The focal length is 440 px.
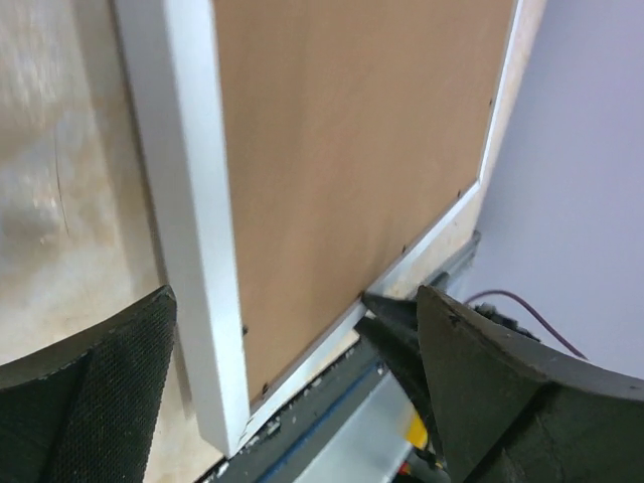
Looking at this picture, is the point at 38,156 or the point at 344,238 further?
the point at 344,238

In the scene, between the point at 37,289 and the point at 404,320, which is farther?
the point at 404,320

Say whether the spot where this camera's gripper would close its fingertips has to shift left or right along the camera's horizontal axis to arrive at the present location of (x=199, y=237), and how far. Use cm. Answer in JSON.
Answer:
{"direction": "left", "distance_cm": 3.9}

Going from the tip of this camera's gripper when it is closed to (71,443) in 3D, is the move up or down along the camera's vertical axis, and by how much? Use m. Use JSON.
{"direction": "down", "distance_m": 0.017}

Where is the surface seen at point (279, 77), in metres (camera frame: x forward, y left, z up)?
(0.183, 0.018, 0.069)

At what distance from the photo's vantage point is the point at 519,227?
2.800 feet

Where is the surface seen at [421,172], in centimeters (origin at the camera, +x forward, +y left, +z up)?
(36.7, -8.2, 5.7)

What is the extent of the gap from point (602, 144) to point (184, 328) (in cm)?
78.7

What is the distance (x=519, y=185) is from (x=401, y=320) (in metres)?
0.619

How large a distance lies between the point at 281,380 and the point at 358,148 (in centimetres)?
15.3

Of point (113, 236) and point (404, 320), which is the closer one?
point (113, 236)

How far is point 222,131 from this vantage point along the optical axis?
6.43 inches

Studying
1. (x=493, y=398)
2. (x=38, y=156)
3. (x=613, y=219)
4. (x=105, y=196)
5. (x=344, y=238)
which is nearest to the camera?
(x=493, y=398)

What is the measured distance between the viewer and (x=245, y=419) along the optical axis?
9.68 inches

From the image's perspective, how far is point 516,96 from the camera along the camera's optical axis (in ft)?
2.499

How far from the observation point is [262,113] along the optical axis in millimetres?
181

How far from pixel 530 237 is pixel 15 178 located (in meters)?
0.870

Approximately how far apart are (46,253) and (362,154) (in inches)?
7.16

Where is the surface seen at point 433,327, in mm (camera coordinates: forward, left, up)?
(131, -33, -26)

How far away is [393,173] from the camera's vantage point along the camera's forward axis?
31.9cm

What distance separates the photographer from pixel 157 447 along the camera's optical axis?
0.237m

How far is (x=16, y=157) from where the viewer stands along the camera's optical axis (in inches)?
5.03

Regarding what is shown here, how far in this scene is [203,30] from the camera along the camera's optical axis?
5.33 inches

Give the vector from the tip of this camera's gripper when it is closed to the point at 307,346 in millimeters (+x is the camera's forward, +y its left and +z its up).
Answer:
(149, 2, -53)

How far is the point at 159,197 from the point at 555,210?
31.95 inches

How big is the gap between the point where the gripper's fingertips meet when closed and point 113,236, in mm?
79

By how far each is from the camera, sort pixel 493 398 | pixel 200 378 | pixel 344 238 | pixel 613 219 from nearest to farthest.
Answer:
pixel 493 398 → pixel 200 378 → pixel 344 238 → pixel 613 219
